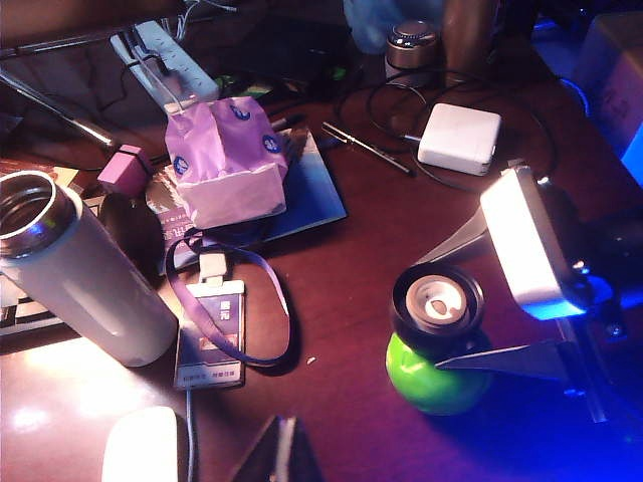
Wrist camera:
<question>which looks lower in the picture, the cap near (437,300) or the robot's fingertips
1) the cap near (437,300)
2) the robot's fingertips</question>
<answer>2)</answer>
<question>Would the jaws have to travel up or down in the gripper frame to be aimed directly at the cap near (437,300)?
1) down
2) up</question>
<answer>1)</answer>
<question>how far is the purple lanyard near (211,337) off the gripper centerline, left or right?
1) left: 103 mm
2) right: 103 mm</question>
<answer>1)</answer>
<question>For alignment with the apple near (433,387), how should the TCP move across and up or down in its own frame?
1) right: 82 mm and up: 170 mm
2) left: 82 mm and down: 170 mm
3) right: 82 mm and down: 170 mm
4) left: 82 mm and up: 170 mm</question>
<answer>3)</answer>
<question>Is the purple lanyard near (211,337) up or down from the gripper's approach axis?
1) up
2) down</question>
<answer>2)</answer>
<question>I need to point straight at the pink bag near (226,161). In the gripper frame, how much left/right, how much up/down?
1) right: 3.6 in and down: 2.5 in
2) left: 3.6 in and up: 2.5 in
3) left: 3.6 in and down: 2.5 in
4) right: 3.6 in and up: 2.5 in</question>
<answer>3)</answer>
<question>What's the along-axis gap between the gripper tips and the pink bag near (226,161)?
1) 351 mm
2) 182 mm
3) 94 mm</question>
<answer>1)</answer>
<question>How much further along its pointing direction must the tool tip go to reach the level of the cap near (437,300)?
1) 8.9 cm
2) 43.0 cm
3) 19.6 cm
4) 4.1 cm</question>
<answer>3)</answer>
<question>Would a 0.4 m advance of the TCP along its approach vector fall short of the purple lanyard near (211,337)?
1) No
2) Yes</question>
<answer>1)</answer>
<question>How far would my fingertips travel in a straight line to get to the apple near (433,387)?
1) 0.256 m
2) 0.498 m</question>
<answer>1)</answer>
